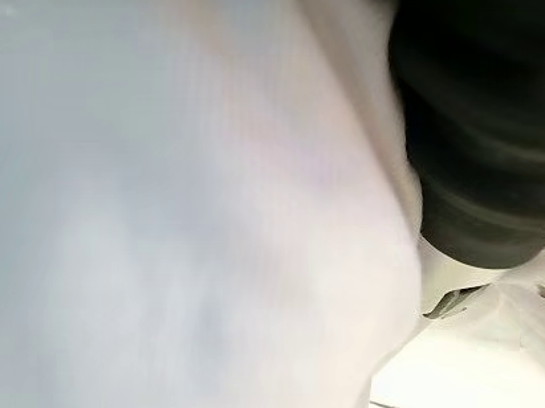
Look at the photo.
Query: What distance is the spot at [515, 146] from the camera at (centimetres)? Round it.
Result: 7
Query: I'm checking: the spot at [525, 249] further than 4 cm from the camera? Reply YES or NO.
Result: YES.
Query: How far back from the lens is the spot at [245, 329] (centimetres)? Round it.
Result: 6
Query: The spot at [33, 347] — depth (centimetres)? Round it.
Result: 6
